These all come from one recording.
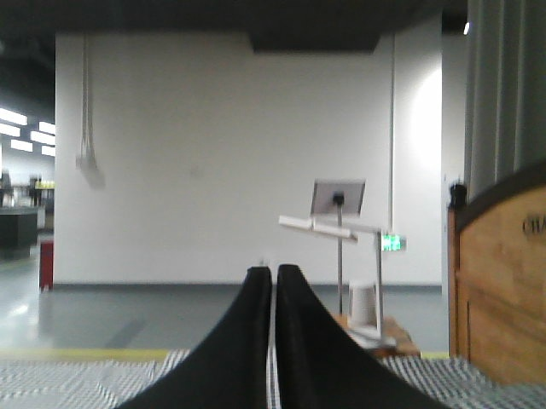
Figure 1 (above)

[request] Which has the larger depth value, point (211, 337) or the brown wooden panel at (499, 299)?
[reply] the brown wooden panel at (499, 299)
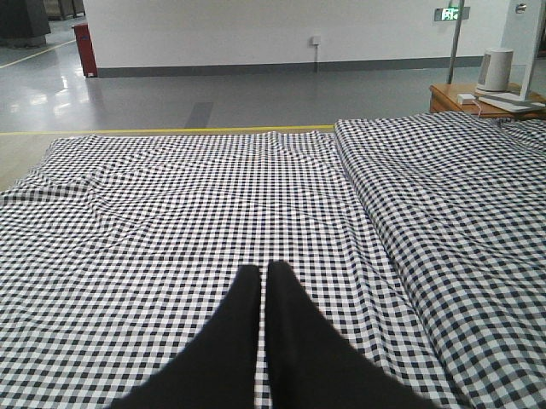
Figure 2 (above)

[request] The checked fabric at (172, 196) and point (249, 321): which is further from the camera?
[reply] the checked fabric at (172, 196)
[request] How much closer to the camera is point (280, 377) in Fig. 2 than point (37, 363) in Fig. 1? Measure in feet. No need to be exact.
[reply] 5 ft
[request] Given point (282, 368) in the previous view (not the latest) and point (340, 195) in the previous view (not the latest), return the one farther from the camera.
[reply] point (340, 195) in the previous view (not the latest)
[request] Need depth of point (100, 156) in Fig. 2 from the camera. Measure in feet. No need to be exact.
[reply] 5 ft
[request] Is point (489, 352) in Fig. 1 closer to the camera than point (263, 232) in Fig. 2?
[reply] nope
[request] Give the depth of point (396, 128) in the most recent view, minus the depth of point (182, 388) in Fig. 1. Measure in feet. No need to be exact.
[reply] 4 ft
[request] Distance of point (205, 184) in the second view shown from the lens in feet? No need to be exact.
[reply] 4 ft
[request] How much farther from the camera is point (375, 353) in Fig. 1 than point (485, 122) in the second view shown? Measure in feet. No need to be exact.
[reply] 1 ft
